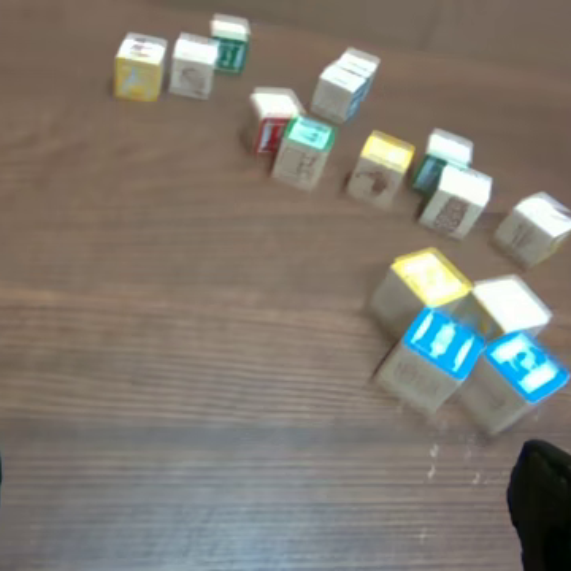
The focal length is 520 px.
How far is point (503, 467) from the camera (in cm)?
22.2
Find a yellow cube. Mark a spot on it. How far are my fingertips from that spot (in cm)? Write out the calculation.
Where the fingertips would meet: at (231, 469), depth ≈ 9.5 cm
Yellow cube: at (143, 48), depth ≈ 35.8 cm
Ahead = object depth − fingertip depth = 35.8 − 9.5 = 26.3 cm
Right of the fingertips ≈ -6.4 cm
Down from the fingertips ≈ -20.1 cm
Straight-line distance = √(ahead² + right² + down²) = √(26.3² + (-6.4)² + (-20.1)²) = 33.7 cm
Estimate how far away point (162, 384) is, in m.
0.22
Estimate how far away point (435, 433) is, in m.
0.23
